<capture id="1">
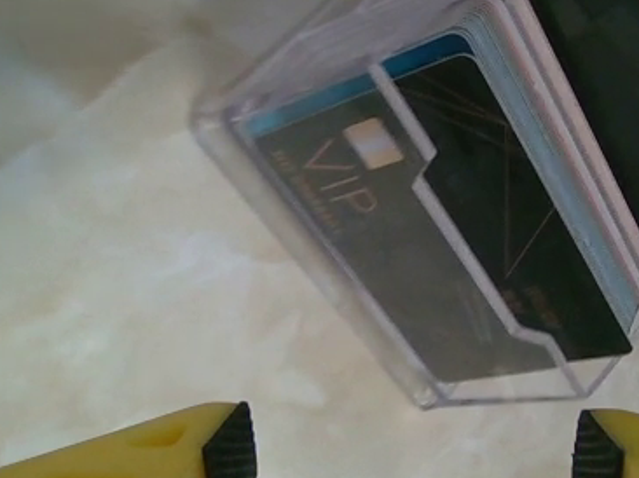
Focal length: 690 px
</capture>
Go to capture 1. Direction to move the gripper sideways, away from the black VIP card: left.
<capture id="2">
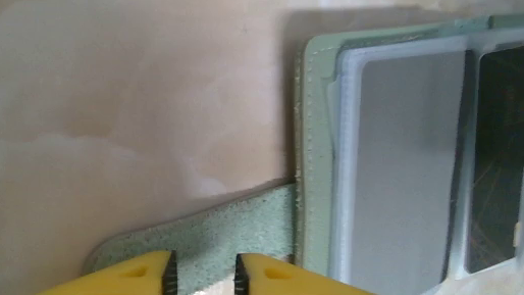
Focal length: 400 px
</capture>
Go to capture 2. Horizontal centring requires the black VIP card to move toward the left.
